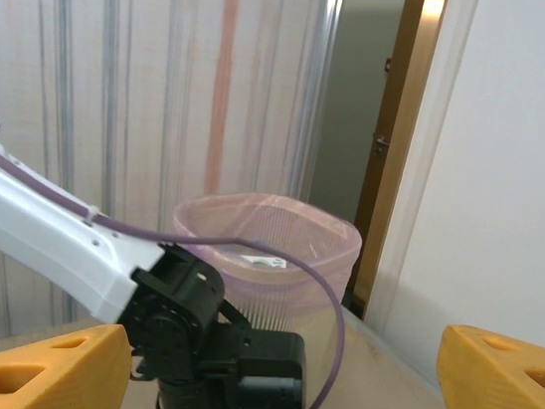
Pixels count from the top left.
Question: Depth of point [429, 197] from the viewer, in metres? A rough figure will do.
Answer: 0.82 m

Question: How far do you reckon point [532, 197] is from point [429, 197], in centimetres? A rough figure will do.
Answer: 20 cm

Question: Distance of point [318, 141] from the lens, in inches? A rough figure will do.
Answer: 40 in

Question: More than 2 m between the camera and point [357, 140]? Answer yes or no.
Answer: yes

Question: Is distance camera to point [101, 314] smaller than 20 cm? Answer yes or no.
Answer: no

